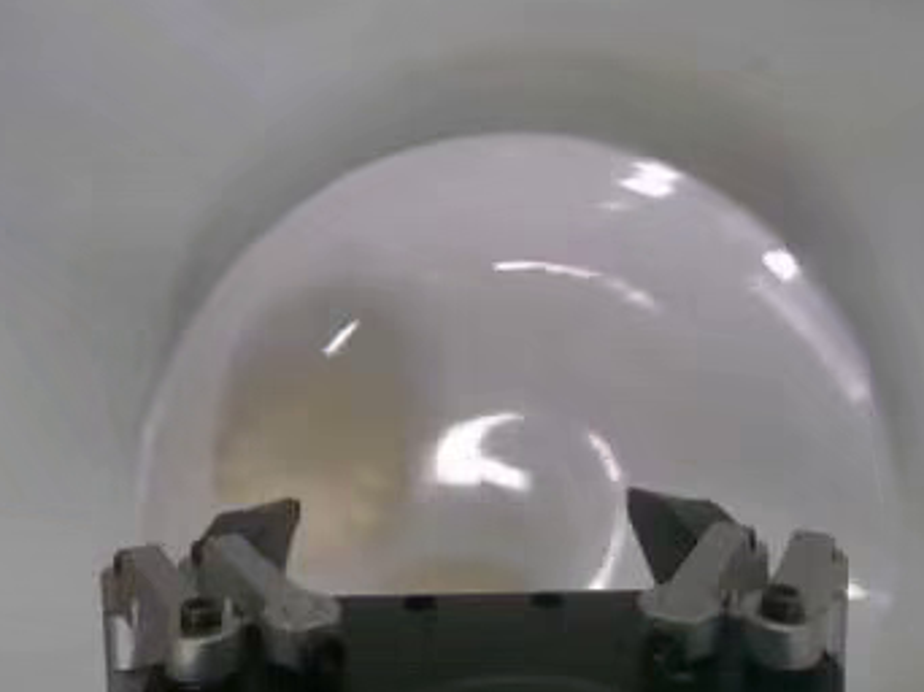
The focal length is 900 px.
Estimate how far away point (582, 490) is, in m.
0.390
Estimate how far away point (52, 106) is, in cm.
37.8
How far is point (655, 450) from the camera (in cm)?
39.1
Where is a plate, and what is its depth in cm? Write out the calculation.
Position in the image: (520, 355)
Edges: (173, 358), (868, 375)
Apparent span = sqrt((868 - 173)^2 + (375 - 358)^2) = 695 px
True span ≈ 29.1 cm
Depth = focal length * true span / apparent span = 900 * 29.1 / 695 = 37.7 cm
